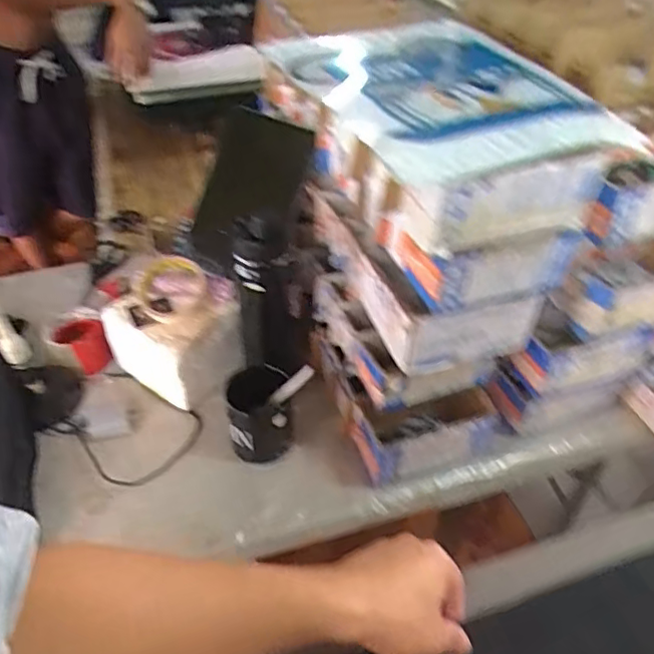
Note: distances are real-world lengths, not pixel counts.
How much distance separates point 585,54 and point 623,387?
0.426m

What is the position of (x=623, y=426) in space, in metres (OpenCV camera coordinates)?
(0.399, 0.134, 0.790)

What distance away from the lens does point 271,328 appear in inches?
29.91

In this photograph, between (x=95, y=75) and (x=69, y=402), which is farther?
(x=95, y=75)

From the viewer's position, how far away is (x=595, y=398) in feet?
2.598

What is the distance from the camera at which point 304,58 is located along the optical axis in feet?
2.211

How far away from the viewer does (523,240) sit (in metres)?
0.532

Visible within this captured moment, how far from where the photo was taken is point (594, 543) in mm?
514

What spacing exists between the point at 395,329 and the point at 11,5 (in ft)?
5.385

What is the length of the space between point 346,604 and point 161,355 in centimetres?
49.1

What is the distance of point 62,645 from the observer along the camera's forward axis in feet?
1.037

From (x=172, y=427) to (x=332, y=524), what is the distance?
24.9 centimetres

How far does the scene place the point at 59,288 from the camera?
40.93 inches

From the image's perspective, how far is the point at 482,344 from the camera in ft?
2.119

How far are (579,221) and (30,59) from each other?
1.528 m

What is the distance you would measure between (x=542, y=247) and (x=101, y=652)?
1.548ft

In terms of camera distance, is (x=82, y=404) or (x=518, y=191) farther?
(x=82, y=404)

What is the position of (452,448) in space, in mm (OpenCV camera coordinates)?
(156, 151, 728)

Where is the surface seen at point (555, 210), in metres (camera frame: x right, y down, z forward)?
(0.200, -0.102, 0.514)

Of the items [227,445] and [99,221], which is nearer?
[227,445]

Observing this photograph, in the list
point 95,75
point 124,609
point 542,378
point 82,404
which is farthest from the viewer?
point 95,75

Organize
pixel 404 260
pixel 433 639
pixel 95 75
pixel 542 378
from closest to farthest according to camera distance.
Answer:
pixel 433 639 → pixel 404 260 → pixel 542 378 → pixel 95 75

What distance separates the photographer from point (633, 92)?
2.398ft
